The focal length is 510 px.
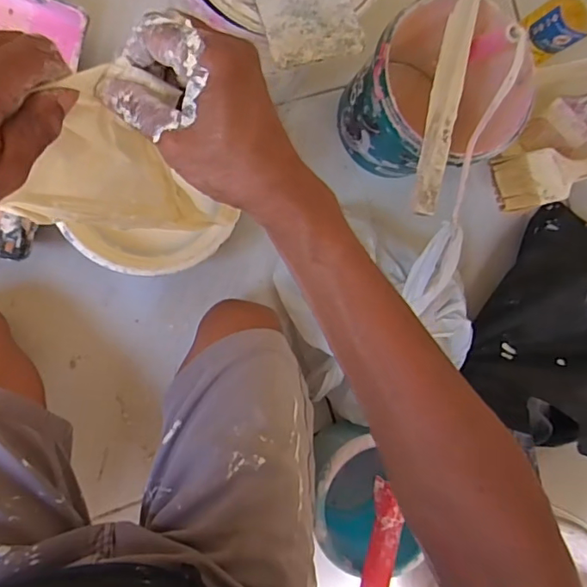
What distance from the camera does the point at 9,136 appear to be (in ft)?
0.750

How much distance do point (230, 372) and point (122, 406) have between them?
18.6cm

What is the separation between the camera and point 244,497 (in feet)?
1.418

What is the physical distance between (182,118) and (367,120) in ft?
1.159

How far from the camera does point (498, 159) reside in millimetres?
585

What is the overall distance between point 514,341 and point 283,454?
32.5 centimetres

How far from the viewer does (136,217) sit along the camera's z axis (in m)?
0.400

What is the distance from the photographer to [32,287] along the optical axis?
560 mm

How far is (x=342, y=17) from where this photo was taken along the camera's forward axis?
0.419 meters

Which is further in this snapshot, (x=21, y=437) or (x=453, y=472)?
(x=21, y=437)

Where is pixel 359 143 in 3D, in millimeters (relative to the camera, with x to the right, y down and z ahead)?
(77, -178, 604)

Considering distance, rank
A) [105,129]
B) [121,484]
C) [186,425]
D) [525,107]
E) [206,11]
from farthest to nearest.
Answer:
[121,484], [525,107], [186,425], [206,11], [105,129]

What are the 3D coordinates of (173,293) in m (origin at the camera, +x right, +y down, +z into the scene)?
(-0.144, 0.000, 0.605)

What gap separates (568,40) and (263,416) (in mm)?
548

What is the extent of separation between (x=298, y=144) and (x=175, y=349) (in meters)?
0.295

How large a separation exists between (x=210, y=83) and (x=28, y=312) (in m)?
0.435

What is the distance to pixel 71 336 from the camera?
0.580 m

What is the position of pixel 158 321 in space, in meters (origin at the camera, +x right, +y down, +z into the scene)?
(-0.161, 0.033, 0.604)

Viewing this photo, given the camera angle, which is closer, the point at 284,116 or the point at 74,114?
the point at 74,114

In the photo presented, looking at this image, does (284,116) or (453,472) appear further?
(284,116)

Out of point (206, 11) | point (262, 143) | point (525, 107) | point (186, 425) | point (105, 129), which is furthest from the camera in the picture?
point (525, 107)

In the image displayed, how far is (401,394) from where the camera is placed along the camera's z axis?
0.853ft

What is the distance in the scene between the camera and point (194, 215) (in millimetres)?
488
